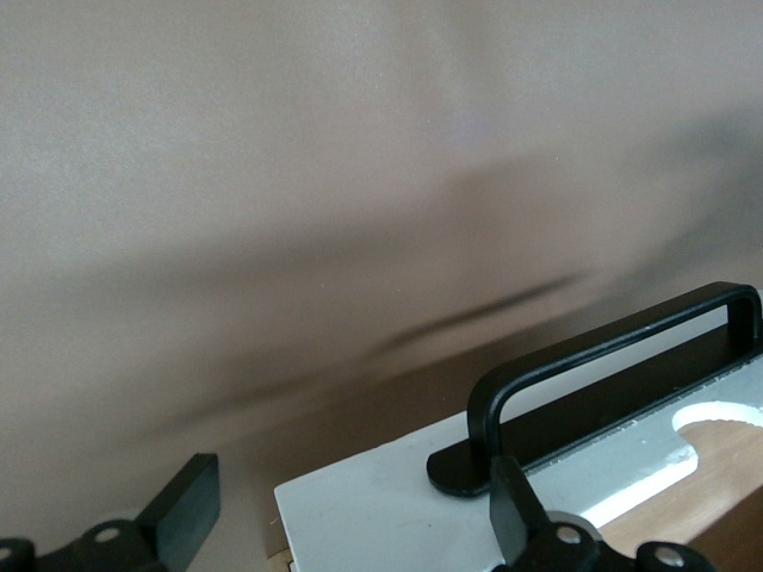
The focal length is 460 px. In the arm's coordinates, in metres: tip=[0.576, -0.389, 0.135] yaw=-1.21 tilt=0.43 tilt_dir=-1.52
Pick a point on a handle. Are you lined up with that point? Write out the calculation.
Handle: pixel (515, 375)
Spot straight below the gripper: (279, 346)
Error right in the picture ≈ 0.069 m
Error up in the picture ≈ 0.022 m, after correcting for the viewing angle (in raw pixels, the point is below the landing spot)
Picture right, in the arm's axes = (cos(yaw), sin(yaw)) = (cos(-1.21), sin(-1.21)) = (0.353, -0.936)
Picture up, in the arm's axes = (-sin(yaw), cos(yaw)) = (0.936, 0.353)
Move = error right · picture right + error up · picture up = 0.069 · (0.353, -0.936) + 0.022 · (0.936, 0.353) = (0.045, -0.057) m
Goal = tip + move = (0.576, -0.389) + (0.045, -0.057) = (0.621, -0.446) m
Length of the move = √(0.045² + (-0.057)²) = 0.073 m
Lined up (within 0.02 m)? 0.073 ≥ 0.02, so no
